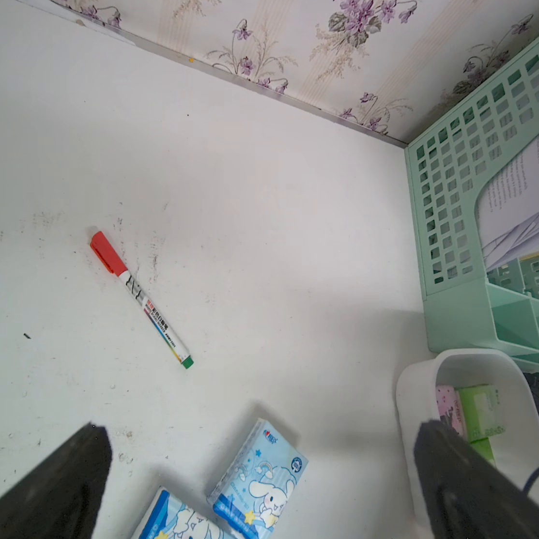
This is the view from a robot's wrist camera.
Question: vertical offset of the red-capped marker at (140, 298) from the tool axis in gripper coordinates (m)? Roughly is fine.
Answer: down 0.08

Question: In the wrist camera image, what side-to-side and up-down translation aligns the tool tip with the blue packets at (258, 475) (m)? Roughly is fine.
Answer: left 0.01, then down 0.19

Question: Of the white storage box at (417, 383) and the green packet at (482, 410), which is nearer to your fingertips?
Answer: white storage box

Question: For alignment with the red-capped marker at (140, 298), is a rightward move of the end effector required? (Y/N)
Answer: N.

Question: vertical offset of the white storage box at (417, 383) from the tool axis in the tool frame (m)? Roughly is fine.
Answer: down 0.19

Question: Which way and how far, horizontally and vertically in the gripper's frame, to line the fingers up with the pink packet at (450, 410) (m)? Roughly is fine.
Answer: right 0.21, then down 0.23

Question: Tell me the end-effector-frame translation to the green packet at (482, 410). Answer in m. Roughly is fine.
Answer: right 0.25, then down 0.24, then forward 0.20

